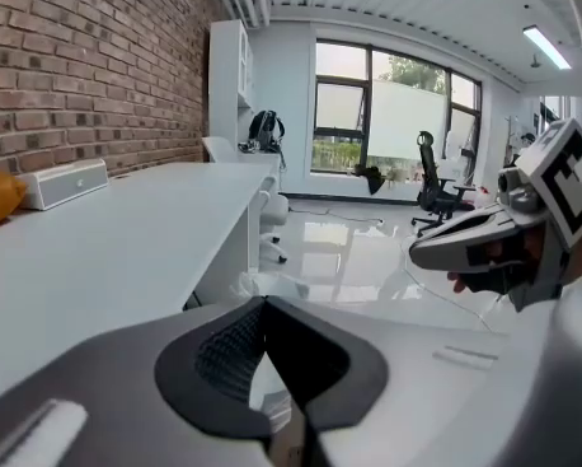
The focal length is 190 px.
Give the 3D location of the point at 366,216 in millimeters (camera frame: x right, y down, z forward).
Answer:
(1013, -204, 2517)

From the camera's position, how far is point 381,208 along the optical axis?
9.465ft

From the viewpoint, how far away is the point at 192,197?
0.38 m

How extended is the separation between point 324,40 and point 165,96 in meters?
2.88

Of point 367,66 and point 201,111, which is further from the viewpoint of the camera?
point 367,66

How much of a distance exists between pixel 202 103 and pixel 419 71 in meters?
3.73

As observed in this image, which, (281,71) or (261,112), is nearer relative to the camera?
(261,112)

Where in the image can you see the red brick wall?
[29,20]

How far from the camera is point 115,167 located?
21.89 inches

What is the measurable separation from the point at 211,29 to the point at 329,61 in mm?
2107

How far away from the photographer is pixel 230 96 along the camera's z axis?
1223mm

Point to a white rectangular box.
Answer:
[67, 183]

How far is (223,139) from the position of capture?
1241 mm

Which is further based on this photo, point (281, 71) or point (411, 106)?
point (411, 106)

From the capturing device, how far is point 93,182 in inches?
13.87

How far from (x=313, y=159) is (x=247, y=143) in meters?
1.66

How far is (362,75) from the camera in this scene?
7.939 feet

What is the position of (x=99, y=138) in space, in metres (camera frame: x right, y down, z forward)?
(-0.698, -0.333, 0.442)

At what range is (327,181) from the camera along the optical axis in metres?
2.90
